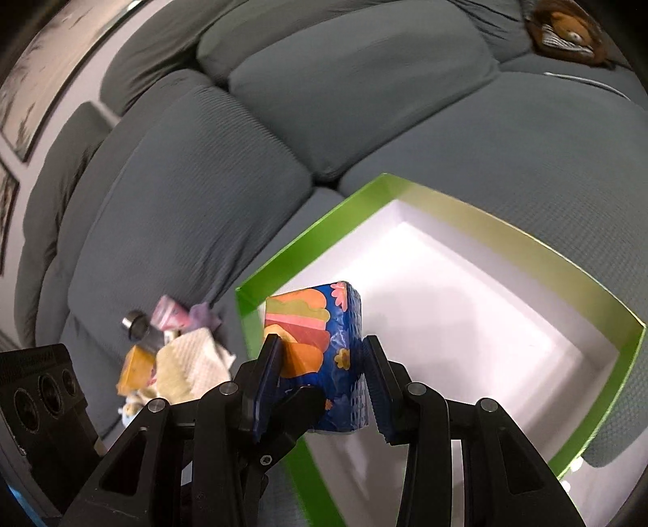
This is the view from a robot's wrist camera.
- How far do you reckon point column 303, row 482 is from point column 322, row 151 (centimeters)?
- About 47.9 cm.
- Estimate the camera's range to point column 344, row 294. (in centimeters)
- 11.2 cm from the camera.
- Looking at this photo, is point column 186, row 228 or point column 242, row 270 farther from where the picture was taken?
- Point column 242, row 270 is farther.
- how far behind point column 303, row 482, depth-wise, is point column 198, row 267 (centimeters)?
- Point column 198, row 267 sits 31.7 cm further back.
